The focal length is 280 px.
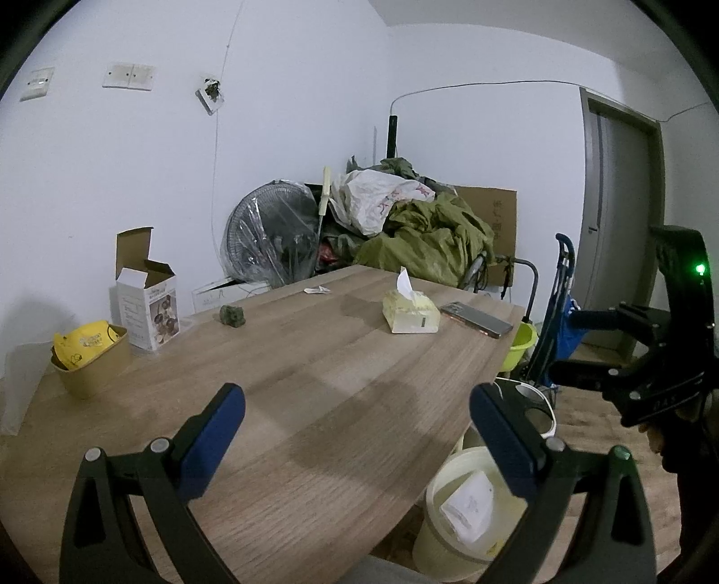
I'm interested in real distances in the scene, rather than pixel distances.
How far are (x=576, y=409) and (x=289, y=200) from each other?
6.119 ft

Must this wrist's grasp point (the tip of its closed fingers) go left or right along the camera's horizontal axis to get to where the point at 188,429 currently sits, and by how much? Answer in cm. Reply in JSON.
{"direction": "left", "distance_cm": 5.5}

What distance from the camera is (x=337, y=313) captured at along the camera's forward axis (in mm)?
611

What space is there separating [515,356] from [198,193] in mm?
1378

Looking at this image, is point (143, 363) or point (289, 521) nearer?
point (289, 521)

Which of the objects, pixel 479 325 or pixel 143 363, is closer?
pixel 143 363

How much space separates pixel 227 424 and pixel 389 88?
8.346 ft

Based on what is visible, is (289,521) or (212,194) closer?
(289,521)

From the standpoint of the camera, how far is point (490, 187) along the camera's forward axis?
1727mm

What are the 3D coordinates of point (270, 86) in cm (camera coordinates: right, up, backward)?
(-33.9, 88.0, -80.2)

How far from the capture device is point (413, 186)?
4.020 feet

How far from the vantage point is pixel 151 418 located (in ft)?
0.877

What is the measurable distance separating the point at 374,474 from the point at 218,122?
1.009 metres

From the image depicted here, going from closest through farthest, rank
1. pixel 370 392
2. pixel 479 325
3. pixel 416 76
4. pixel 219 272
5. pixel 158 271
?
pixel 370 392 → pixel 158 271 → pixel 479 325 → pixel 219 272 → pixel 416 76

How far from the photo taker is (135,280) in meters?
0.364

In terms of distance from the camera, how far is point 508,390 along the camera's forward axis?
0.915 metres

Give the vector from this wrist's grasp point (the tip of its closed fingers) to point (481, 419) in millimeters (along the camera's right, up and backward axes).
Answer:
(47, -7, 42)

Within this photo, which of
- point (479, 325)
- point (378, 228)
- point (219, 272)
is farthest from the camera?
point (378, 228)

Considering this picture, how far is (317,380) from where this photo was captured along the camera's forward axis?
388mm

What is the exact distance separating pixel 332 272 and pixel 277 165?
1.789 ft

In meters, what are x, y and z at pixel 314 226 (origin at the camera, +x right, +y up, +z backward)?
(-0.158, 0.312, -1.036)

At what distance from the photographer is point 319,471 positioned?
0.243 m

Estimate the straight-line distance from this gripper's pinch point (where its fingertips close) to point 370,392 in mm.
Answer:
252

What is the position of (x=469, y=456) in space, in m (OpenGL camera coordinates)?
(0.201, -0.264, -0.406)

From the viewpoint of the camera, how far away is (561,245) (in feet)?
3.520

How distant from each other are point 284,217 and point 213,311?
44.4cm

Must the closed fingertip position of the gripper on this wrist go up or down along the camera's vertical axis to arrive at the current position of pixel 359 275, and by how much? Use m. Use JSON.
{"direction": "up", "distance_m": 0.135}
